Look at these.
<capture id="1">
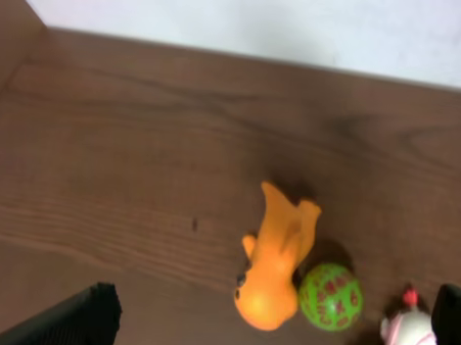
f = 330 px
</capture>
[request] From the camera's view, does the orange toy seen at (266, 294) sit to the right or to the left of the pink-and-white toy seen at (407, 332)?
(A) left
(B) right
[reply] A
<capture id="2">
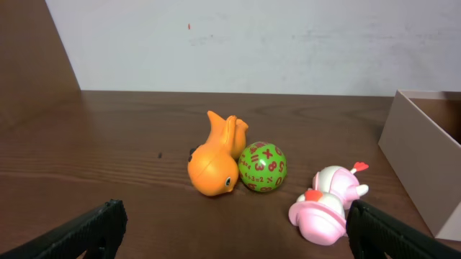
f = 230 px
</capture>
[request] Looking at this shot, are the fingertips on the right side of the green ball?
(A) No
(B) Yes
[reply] A
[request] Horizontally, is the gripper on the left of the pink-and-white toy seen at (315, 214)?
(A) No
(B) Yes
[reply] B
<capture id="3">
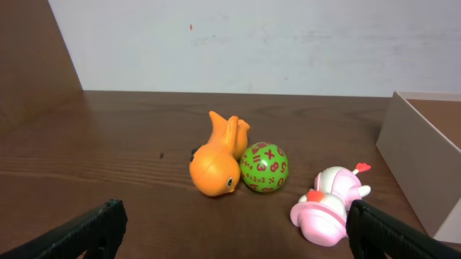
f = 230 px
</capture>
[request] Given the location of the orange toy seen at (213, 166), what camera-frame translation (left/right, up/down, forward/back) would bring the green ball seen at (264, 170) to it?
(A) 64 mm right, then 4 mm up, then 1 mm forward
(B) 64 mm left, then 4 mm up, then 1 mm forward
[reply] B
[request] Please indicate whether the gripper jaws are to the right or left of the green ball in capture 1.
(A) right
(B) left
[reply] B
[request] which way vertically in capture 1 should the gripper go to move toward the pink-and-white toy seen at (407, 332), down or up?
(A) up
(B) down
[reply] B
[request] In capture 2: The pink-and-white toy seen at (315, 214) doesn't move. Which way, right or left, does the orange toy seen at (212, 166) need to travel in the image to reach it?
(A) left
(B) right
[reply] B
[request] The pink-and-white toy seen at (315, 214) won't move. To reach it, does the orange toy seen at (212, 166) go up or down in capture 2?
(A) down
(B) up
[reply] A
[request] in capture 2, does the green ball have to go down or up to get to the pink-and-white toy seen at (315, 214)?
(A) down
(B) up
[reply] A
